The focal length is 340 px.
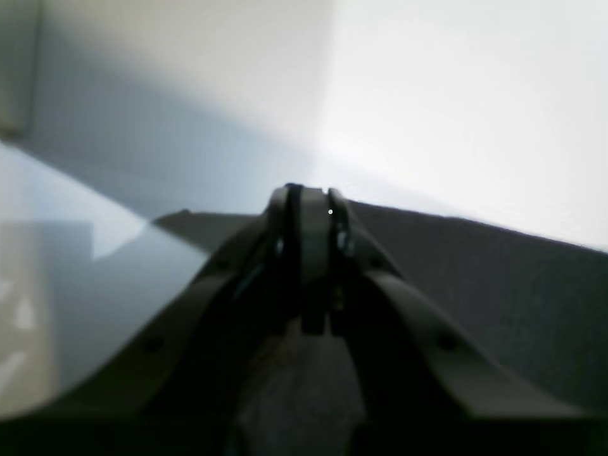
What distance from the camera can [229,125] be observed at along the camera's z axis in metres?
0.233

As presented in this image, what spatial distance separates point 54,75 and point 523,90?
13.06 inches

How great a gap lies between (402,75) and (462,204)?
0.106 metres

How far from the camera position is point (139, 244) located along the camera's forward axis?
227 millimetres

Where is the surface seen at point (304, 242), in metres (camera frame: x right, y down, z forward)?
(0.000, 0.004, 0.096)

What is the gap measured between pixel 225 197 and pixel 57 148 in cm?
10.8

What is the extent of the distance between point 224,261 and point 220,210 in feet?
0.497

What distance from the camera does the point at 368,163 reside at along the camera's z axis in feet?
0.816

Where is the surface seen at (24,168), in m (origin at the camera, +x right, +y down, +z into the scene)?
(-0.176, -0.038, 0.215)

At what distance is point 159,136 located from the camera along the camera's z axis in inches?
8.93

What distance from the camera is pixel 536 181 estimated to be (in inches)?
10.67

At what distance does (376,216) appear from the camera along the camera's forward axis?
0.242 meters

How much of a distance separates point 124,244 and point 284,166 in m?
0.118

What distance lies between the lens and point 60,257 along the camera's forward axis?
0.721ft

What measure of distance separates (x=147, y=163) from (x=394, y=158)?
17.1 cm

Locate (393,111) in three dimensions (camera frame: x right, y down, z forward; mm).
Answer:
(65, -84, 251)

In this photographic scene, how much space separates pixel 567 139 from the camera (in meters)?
0.275

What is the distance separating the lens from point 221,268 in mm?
86
